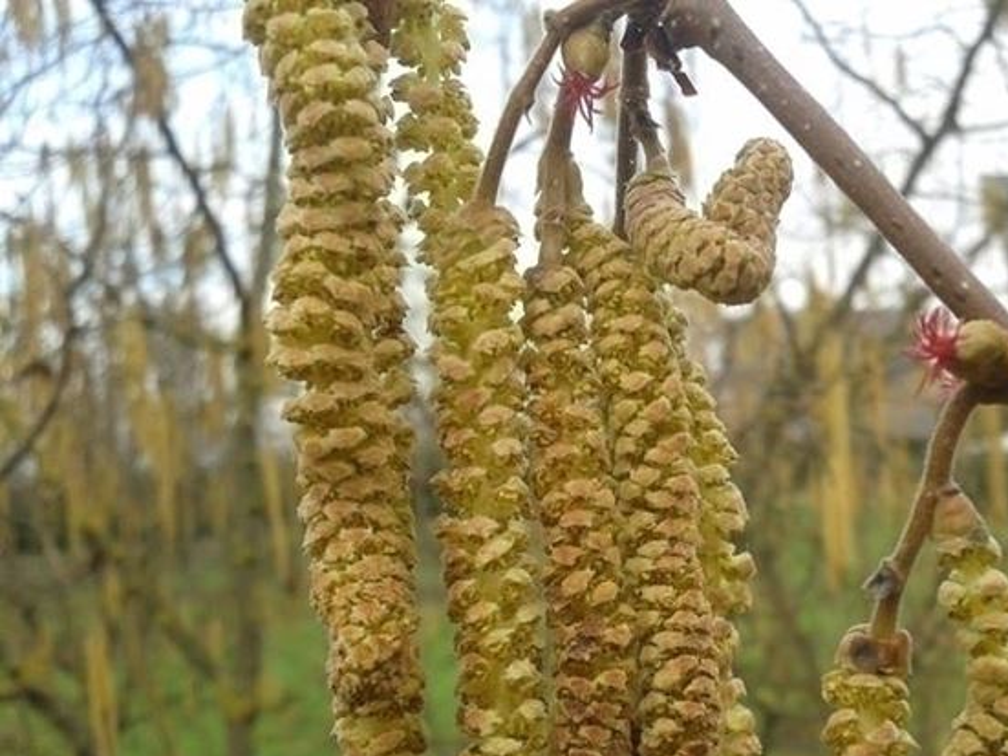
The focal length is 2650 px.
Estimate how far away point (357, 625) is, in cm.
16.9
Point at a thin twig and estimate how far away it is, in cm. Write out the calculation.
Position in the image: (628, 123)
Endpoints: (619, 235), (639, 37)
Span in pixels = √((639 − 619)² + (235 − 37)²) = 199 px
Actual span ≈ 1.5 cm
Distance from the camera = focal length × actual span / span in pixels = 2650 × 1.5 / 199 = 20.0 cm
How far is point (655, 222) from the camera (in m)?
0.178
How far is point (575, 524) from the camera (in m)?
0.179
